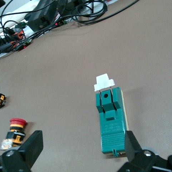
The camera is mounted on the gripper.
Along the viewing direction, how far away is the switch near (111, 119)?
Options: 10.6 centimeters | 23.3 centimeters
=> 23.3 centimeters
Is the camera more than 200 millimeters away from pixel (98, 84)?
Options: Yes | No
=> Yes
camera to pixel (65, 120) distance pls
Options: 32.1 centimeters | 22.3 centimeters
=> 32.1 centimeters
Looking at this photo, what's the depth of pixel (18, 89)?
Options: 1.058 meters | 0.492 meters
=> 0.492 meters
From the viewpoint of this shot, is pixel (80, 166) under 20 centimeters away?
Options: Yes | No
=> No
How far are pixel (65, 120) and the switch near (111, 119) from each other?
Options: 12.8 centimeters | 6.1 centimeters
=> 12.8 centimeters
